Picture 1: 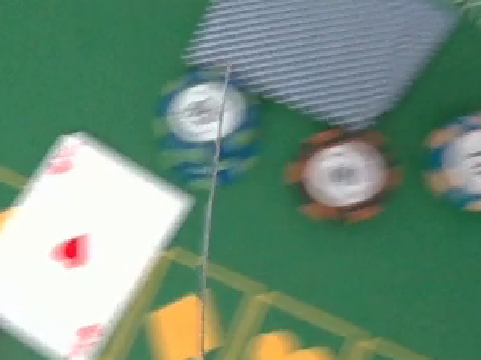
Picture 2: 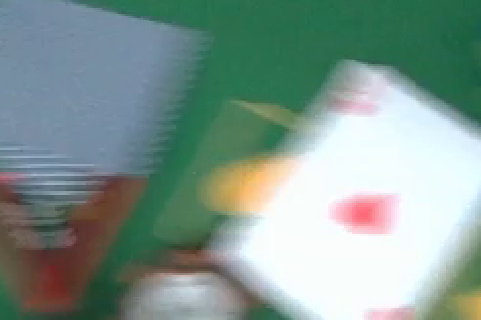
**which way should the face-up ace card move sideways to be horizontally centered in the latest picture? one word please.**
left

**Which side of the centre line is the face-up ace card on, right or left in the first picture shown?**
left

